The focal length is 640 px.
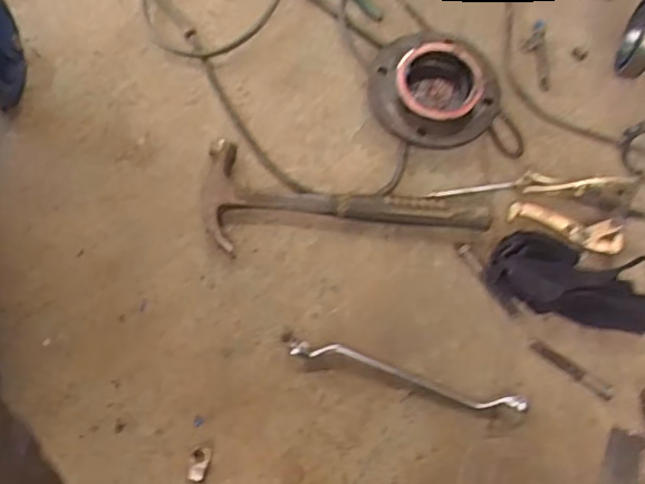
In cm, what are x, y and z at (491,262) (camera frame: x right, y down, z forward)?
(18.4, 2.2, 69.8)

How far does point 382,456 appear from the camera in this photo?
64.5 centimetres

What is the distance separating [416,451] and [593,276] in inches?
10.29

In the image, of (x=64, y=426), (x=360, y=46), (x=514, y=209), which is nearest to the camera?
(x=64, y=426)

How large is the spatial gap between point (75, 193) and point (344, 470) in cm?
42.6

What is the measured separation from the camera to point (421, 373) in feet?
2.21

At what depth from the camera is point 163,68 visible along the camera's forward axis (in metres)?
0.79

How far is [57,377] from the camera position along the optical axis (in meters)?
0.66

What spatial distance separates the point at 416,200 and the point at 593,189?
18.8 cm

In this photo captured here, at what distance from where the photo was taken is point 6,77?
717 mm

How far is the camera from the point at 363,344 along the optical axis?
68.6cm

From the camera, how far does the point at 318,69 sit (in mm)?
794

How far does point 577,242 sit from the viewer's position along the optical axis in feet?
2.33

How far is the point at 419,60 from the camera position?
76.3cm

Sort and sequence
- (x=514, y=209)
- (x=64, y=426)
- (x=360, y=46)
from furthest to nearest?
(x=360, y=46)
(x=514, y=209)
(x=64, y=426)

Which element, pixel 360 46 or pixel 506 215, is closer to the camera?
pixel 506 215

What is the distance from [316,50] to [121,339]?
41.6 cm

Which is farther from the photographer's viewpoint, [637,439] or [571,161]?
[571,161]

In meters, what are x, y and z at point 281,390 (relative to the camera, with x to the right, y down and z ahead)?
(-0.042, 0.154, 0.664)

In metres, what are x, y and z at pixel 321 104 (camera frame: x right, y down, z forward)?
(-0.001, -0.167, 0.779)

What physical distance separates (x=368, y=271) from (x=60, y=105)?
0.42 m

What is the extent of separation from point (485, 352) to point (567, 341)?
0.290 feet
